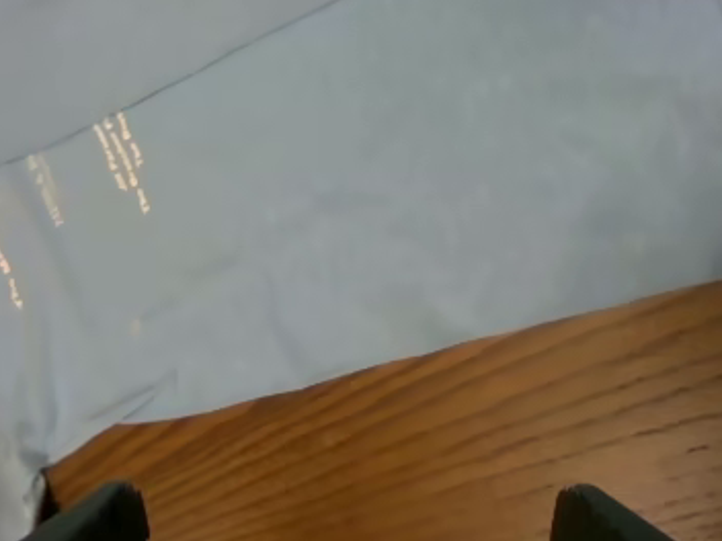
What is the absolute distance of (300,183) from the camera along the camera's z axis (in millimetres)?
277

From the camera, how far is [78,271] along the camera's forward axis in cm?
34.9

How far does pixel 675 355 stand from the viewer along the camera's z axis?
8.97 inches

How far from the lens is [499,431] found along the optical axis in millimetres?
263

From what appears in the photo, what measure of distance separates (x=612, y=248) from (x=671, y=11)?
0.077 meters

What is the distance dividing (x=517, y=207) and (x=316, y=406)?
128 millimetres

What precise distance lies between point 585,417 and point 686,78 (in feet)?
0.398

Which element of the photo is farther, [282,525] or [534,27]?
[282,525]

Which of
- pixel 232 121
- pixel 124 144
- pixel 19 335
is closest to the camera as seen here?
pixel 232 121

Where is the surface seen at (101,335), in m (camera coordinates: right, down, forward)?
(-0.138, 0.034, 0.351)

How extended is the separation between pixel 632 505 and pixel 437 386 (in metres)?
0.083

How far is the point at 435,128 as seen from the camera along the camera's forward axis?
24.7cm

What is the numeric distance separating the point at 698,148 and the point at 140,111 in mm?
232

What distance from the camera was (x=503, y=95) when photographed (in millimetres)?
234

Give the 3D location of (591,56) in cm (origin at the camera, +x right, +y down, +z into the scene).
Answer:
(7.5, -7.0, 21.8)

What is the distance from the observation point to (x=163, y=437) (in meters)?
0.352

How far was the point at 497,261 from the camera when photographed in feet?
0.812

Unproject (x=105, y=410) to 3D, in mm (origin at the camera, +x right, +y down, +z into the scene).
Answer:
(-141, 78, 363)

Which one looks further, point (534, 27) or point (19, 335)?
point (19, 335)

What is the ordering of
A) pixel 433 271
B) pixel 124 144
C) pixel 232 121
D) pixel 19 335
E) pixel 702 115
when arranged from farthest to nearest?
pixel 19 335 → pixel 124 144 → pixel 232 121 → pixel 433 271 → pixel 702 115

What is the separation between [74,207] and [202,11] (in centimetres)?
12.7

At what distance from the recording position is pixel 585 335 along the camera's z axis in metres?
0.240

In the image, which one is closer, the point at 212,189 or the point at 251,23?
the point at 251,23
